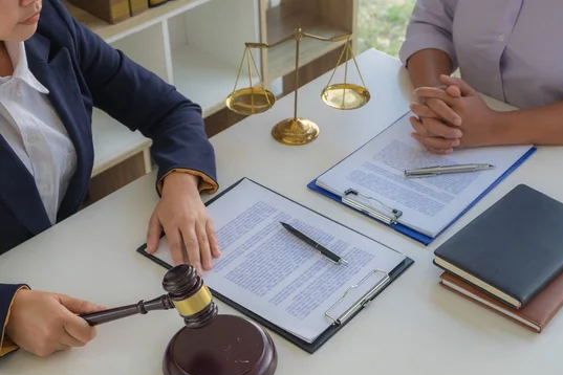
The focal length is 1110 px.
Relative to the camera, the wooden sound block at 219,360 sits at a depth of 113 cm.
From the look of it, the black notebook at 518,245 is 124 cm from the camera.
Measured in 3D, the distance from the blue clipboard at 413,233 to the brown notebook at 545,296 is 18 cm.
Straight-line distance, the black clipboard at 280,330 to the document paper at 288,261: 11 cm.
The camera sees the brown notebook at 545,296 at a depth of 120 cm.
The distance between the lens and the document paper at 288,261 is 125 cm.
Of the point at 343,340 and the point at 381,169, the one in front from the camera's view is the point at 343,340.
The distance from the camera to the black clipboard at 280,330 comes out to 117 cm.
